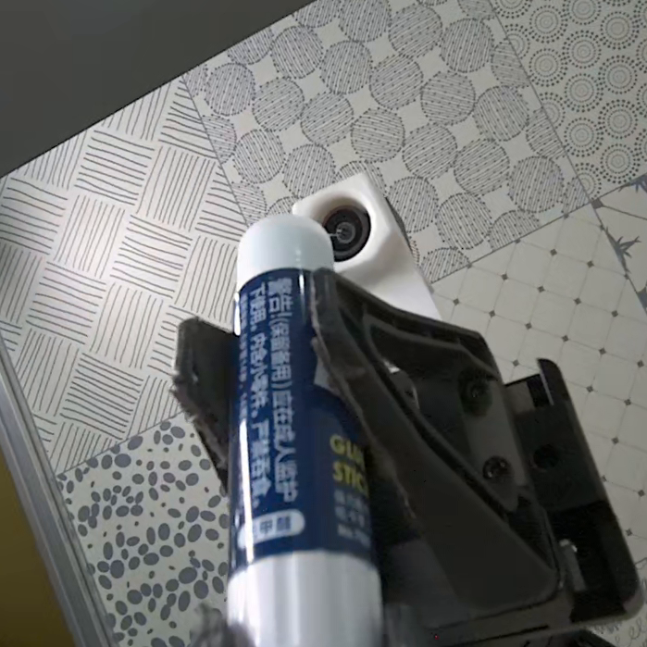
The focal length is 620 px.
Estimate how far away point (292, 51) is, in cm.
71.1
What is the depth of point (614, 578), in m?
0.143
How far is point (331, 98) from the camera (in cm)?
70.3
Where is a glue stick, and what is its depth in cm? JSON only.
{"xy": [305, 591], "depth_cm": 8.9}
